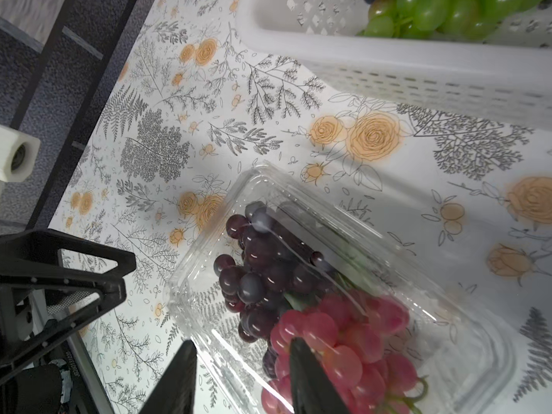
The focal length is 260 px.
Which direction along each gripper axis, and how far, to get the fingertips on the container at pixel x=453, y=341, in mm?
133 mm right, 56 mm down and 48 mm forward

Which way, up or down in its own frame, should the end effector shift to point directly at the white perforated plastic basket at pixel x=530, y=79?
Up

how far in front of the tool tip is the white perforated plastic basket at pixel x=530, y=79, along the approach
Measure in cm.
About 3.7 cm

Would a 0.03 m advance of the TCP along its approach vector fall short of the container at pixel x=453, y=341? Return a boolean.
True

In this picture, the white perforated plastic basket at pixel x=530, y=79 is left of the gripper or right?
Right

